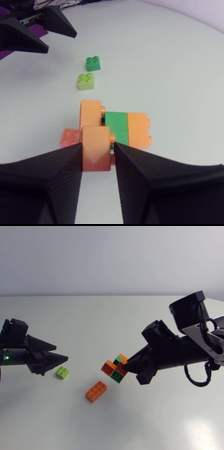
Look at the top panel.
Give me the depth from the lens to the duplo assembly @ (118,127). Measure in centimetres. 15.3 cm
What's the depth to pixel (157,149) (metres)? 0.233 m
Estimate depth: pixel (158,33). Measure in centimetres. 44.3 cm
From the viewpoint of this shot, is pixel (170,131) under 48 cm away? yes
